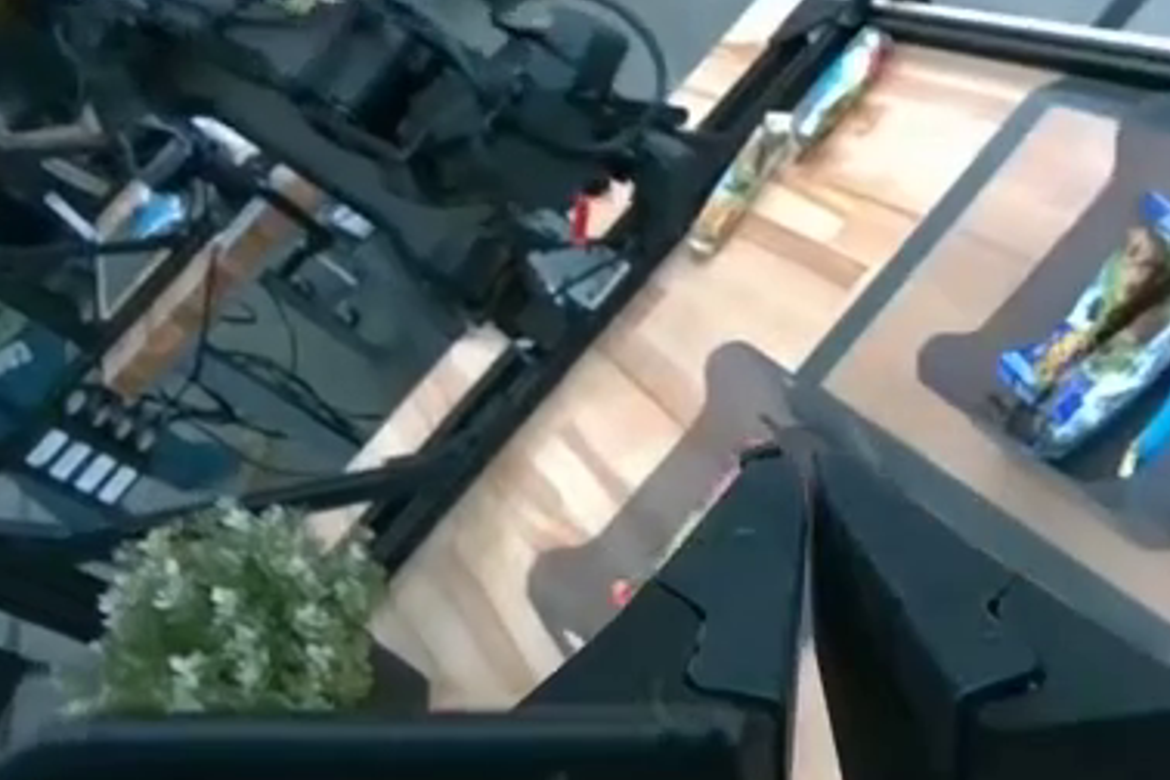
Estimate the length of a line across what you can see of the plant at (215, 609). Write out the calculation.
True size ≈ 15.2 cm
Opposite edges: (103, 609), (372, 609)
Size in the image = 372 − 103 = 269 px
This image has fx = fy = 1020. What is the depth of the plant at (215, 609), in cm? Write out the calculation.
Depth = focal length × true size ÷ size in the image = 1020 × 15.2 ÷ 269 = 57.6 cm
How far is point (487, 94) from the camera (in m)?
0.543
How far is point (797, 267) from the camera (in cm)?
74.0
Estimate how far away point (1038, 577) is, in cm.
49.3
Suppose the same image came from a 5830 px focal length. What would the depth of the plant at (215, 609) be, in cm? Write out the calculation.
Depth = focal length × true size ÷ size in the image = 5830 × 15.2 ÷ 269 = 329.4 cm
